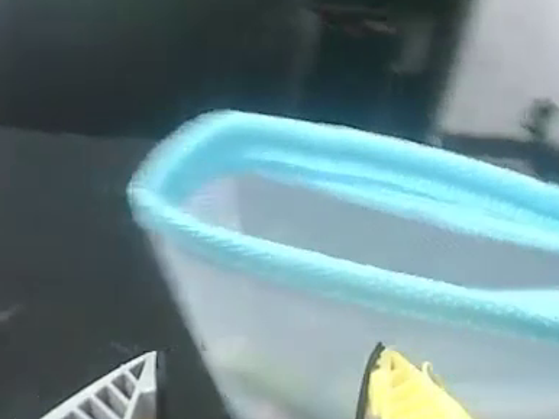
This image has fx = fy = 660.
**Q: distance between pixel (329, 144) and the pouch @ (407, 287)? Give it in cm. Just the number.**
4.5

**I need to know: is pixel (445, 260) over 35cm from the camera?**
nope

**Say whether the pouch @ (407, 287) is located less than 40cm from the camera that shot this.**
yep

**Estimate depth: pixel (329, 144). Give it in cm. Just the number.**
16.9

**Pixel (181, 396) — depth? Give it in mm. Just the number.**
335

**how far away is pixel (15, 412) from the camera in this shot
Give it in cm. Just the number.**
31.9

